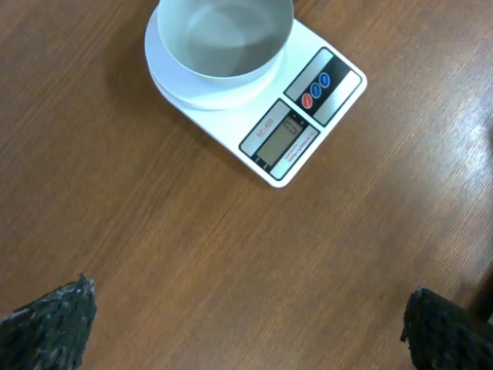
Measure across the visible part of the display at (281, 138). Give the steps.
Actual size ≈ 5.2 cm
Opposite edges: (264, 160), (296, 121)
Size in pixels = sqrt((296 - 264)^2 + (160 - 121)^2) = 50 px
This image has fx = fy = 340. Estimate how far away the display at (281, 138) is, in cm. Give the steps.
Distance = focal length * actual size / size in pixels = 340 * 5.2 / 50 = 35.4 cm
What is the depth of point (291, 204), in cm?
34.9
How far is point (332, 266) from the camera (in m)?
0.338
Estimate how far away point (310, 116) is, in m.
0.344
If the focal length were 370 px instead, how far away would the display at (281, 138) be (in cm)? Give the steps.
Distance = focal length * actual size / size in pixels = 370 * 5.2 / 50 = 38.5 cm
